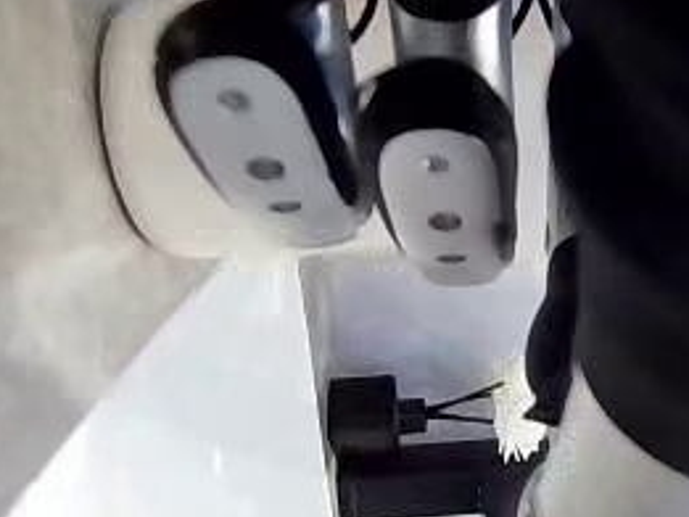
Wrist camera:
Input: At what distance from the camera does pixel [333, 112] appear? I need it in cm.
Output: 11 cm
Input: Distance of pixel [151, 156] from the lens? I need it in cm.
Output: 21 cm
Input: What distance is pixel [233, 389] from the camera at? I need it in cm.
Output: 46 cm
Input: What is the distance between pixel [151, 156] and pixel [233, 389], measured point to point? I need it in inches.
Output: 11 in
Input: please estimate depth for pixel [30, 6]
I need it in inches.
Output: 7 in
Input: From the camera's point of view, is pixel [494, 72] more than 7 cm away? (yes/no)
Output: yes
